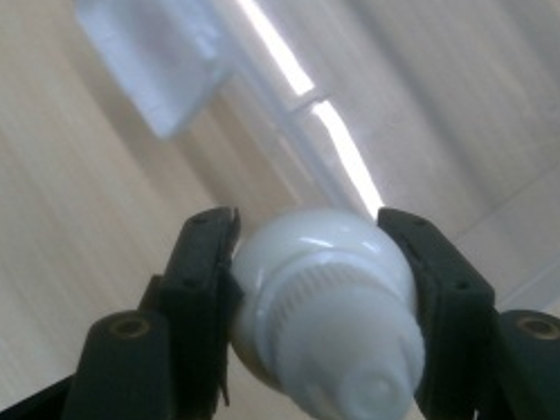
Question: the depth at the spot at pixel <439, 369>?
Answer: ~78 millimetres

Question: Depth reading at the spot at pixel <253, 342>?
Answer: ~80 millimetres

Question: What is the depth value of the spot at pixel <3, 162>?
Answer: ~244 millimetres

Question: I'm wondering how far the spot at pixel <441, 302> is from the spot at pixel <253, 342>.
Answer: ~31 millimetres

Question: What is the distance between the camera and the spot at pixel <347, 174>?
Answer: ~264 millimetres

